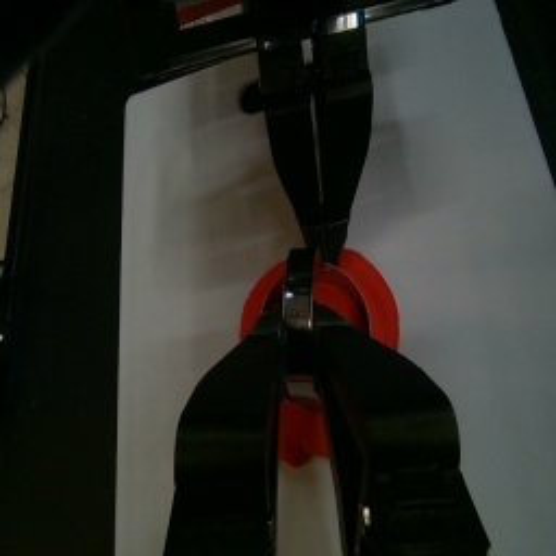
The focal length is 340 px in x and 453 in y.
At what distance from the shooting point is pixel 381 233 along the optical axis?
198 millimetres

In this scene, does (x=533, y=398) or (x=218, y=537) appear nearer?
(x=218, y=537)

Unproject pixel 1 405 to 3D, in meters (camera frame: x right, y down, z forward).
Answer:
(-0.187, 0.065, 0.227)

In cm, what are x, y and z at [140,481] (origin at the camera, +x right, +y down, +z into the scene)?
(-8.1, 8.9, 19.6)

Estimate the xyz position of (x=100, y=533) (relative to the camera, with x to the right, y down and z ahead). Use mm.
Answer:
(-102, 110, 192)

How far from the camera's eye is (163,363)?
0.21 meters

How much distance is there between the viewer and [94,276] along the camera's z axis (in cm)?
23.7

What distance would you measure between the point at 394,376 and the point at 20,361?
0.838 ft

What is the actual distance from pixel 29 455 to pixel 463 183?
0.29 m

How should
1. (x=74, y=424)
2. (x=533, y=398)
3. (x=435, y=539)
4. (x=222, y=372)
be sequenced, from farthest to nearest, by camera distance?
(x=74, y=424), (x=533, y=398), (x=222, y=372), (x=435, y=539)

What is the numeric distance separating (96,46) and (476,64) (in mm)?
300

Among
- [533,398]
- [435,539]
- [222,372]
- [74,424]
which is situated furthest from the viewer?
[74,424]

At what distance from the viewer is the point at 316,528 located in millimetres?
171

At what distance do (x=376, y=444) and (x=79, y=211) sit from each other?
0.845ft

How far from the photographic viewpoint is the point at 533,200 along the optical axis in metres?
0.19

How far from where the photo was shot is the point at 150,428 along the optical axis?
0.20 m

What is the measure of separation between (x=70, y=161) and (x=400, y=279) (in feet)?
0.84

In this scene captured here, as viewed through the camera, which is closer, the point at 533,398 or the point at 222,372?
the point at 222,372

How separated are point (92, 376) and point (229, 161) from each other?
0.456 ft

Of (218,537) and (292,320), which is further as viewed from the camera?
(292,320)

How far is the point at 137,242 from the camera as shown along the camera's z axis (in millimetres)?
235

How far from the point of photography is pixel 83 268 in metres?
0.24

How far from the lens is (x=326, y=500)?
0.568 feet
